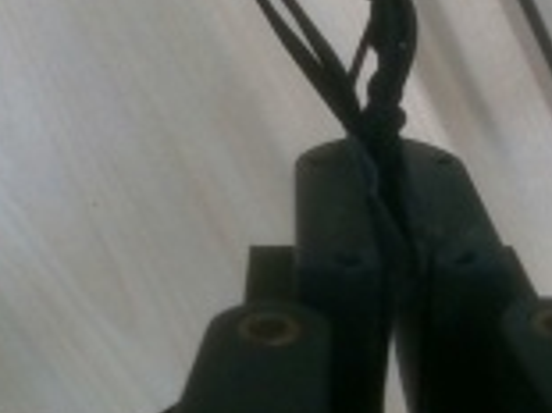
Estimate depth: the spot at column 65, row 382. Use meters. 0.212 m
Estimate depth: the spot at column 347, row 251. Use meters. 0.081 m
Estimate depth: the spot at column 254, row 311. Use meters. 0.076 m
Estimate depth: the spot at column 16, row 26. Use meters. 0.187 m
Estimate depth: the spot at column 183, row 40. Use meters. 0.186 m
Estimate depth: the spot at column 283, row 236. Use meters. 0.198 m
